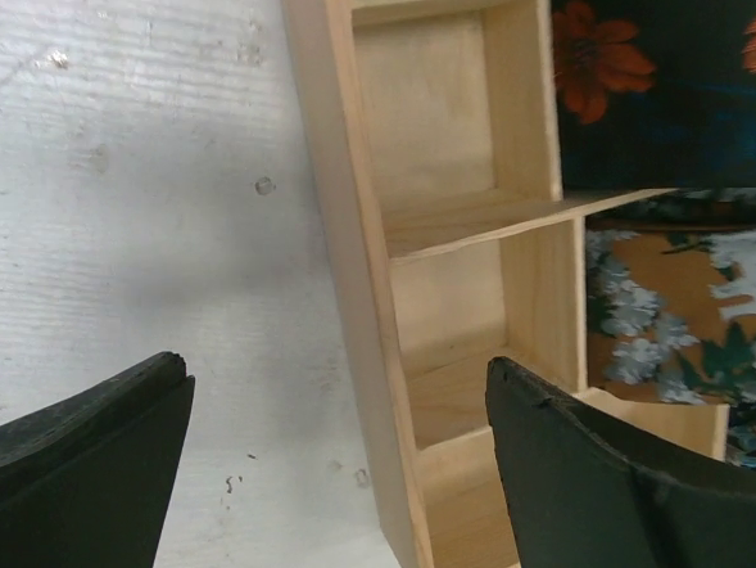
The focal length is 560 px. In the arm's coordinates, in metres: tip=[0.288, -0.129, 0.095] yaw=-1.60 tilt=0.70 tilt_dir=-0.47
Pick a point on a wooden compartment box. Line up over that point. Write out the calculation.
Wooden compartment box: at (453, 219)
Where the gripper would land: (274, 292)
Error right in the image ≈ 0.064 m
Error up in the image ≈ 0.031 m
Image right, in the arm's axes = (cos(yaw), sin(yaw)) = (cos(-1.60), sin(-1.60)) = (-0.029, -1.000)
Image up, in the arm's axes = (-sin(yaw), cos(yaw)) = (1.000, -0.029)
Move = error right × image right + error up × image up = 0.064 × (-0.029, -1.000) + 0.031 × (1.000, -0.029) = (0.029, -0.065) m
Target = tip + move = (0.288, -0.129) + (0.029, -0.065) = (0.317, -0.194) m
Distance to move = √(0.029² + (-0.065)²) = 0.071 m
Lined up already (within 0.02 m)? 0.071 ≥ 0.02, so no
